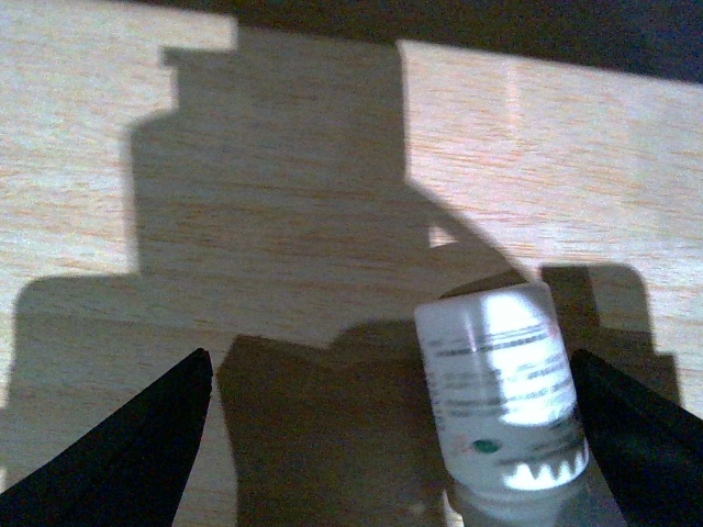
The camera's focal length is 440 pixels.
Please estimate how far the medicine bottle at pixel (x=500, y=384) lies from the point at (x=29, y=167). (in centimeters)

12.3

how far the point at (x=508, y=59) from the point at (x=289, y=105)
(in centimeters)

6.0

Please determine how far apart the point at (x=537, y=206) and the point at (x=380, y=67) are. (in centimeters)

5.5

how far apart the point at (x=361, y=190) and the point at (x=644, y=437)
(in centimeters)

7.9

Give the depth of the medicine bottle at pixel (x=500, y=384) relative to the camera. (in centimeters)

8.6

